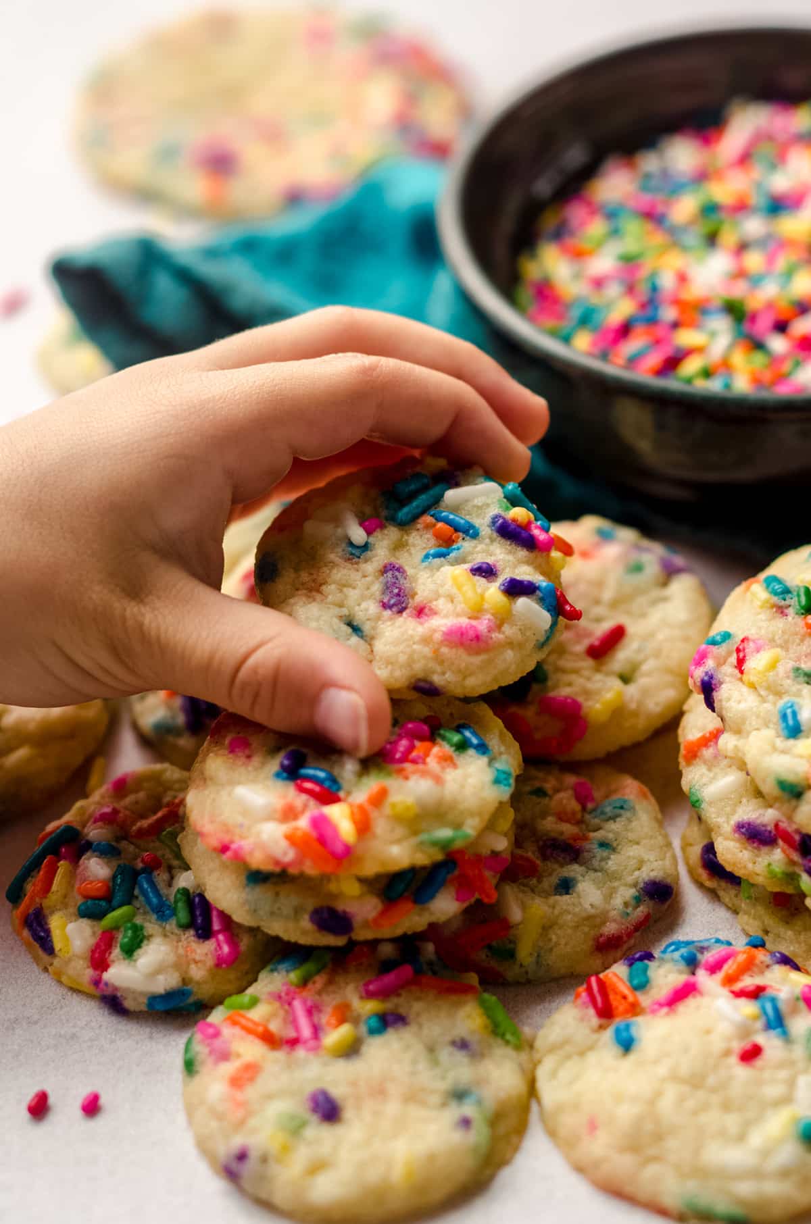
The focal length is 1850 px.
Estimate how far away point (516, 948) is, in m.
0.253
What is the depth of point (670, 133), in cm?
36.2
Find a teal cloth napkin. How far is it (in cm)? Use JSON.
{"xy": [333, 271], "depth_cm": 35.9}
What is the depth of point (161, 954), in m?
0.250
